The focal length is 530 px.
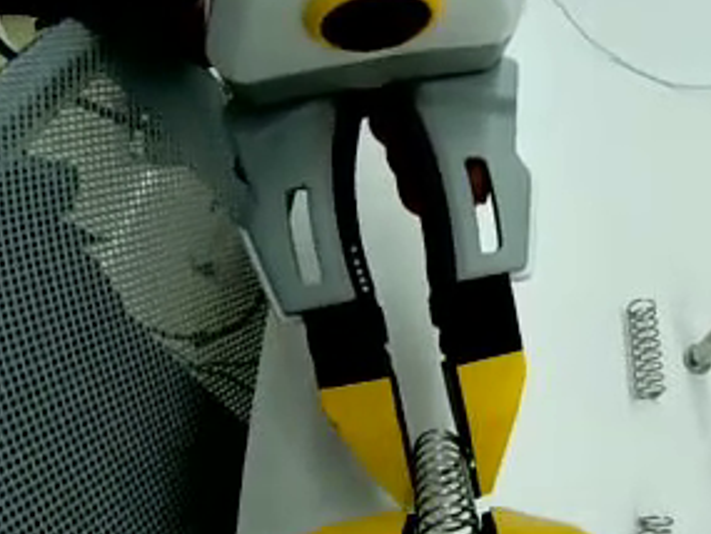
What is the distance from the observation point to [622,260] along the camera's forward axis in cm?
26.8

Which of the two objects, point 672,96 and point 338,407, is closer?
point 338,407

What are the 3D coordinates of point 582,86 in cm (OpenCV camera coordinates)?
(17.4, -14.4, 36.8)

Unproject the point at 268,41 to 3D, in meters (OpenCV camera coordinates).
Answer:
(-0.019, -0.046, 0.100)

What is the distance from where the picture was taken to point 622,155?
31.8 cm

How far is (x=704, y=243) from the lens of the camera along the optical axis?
27.0cm

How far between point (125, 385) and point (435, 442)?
142 mm

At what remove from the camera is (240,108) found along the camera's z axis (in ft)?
0.46

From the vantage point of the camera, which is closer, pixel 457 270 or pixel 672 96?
pixel 457 270

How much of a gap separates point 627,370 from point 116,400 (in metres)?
0.24

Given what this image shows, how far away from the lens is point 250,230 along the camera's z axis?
14.2 centimetres

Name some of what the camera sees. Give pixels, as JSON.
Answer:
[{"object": "spring", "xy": [442, 502]}]

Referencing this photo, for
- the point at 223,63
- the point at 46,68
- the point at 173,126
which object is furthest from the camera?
the point at 173,126

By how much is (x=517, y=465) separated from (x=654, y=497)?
0.219 feet

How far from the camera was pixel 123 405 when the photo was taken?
0.693ft

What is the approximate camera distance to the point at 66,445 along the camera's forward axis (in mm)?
180

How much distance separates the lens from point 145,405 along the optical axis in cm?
22.3

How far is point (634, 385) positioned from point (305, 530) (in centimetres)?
16.8
